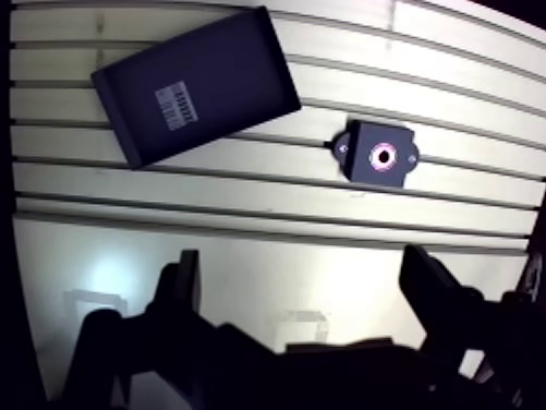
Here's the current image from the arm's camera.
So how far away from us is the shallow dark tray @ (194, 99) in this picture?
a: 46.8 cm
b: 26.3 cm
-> a
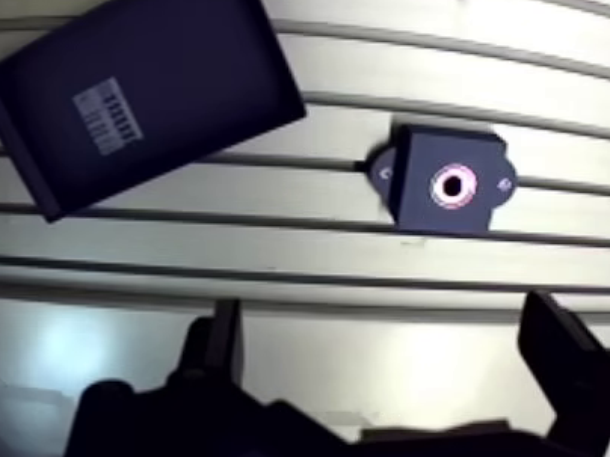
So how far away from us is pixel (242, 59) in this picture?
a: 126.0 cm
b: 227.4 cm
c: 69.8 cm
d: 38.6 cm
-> d
